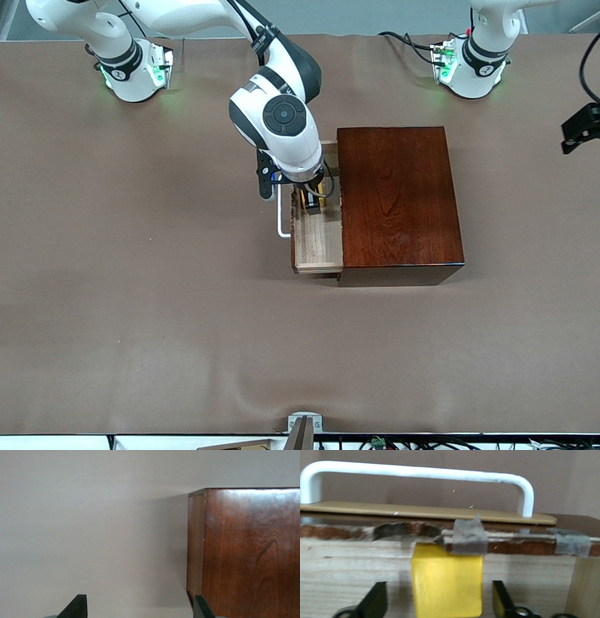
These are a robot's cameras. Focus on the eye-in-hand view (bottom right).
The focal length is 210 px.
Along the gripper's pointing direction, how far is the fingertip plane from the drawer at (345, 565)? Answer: 0.021 m
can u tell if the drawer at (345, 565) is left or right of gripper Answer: left
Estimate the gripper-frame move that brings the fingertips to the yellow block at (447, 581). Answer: right: 0.006 m / up: 0.019 m / back: 0.030 m
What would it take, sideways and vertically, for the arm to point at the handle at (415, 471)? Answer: left: 0.016 m / up: 0.090 m
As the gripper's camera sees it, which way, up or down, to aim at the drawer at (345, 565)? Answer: up
